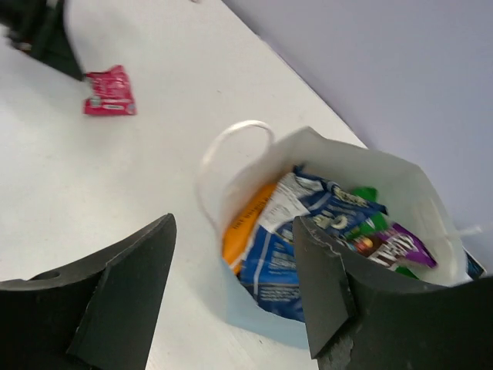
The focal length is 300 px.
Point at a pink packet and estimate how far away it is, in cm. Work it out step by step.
Pixel: (112, 99)
Opposite edges: (109, 69), (109, 115)
Size in the image = 115 - 69 = 46 px
Physical size ~ 8.9 cm
Depth = focal length * physical size / size in the image = 300 * 8.9 / 46 = 58.0 cm
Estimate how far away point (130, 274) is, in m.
0.093
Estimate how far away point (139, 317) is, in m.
0.102
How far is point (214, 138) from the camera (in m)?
0.573
